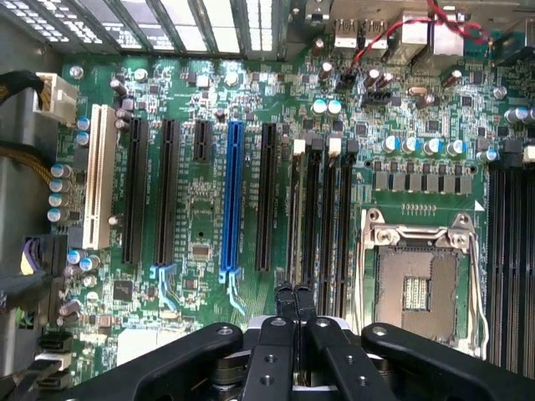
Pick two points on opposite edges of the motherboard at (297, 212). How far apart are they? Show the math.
True size ≈ 27.2 cm
Edge pixels: (51, 220), (488, 206)
Size in the image = √((488 - 51)² + (220 - 206)²) = 437 px
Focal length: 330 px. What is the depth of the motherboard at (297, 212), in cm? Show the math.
Depth = focal length · true size / size in the image = 330 · 27.2 / 437 = 20.5 cm
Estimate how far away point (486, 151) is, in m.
0.201
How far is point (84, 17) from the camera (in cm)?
17.3
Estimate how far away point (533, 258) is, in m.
0.202
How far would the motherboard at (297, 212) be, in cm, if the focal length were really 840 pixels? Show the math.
Depth = focal length · true size / size in the image = 840 · 27.2 / 437 = 52.3 cm
